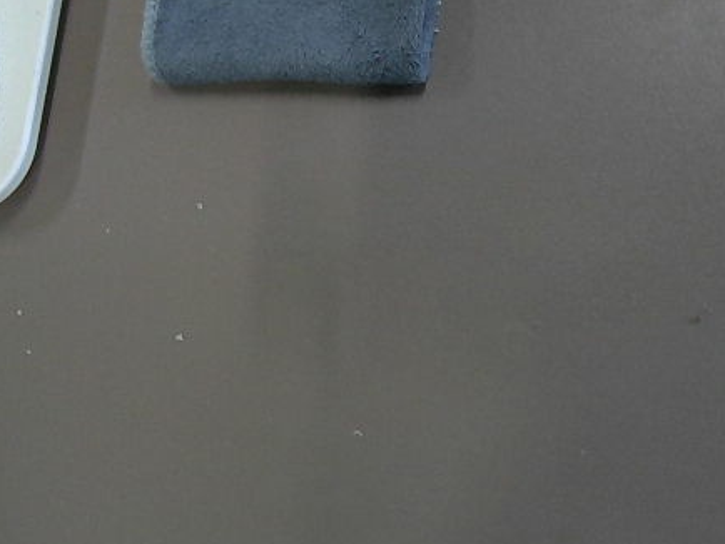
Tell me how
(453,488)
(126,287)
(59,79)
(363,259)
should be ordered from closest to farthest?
(453,488)
(363,259)
(126,287)
(59,79)

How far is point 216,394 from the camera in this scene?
314 mm

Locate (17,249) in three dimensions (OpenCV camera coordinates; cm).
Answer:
(-15.4, -1.0, 35.3)

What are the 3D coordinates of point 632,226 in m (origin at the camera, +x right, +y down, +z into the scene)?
(0.098, -0.017, 0.276)

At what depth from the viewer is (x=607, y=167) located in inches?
11.09

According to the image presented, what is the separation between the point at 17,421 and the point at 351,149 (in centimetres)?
18.6

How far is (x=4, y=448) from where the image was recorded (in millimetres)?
340

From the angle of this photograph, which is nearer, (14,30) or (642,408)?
(642,408)

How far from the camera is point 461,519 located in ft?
0.912

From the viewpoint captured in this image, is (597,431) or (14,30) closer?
(597,431)

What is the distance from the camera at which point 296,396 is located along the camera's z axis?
0.304 metres

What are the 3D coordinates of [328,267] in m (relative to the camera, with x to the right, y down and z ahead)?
(-0.014, -0.002, 0.308)

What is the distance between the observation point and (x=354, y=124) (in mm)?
314

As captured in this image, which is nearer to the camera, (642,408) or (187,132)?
(642,408)

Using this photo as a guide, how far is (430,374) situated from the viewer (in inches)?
11.40

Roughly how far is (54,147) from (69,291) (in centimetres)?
6.7

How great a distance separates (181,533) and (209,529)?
13 mm

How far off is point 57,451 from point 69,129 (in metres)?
0.142

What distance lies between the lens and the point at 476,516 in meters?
0.277

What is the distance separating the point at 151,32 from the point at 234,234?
3.67 inches

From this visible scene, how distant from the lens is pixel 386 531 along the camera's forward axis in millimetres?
286

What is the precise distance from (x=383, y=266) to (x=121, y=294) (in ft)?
0.381

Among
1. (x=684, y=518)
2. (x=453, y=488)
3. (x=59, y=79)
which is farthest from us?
(x=59, y=79)
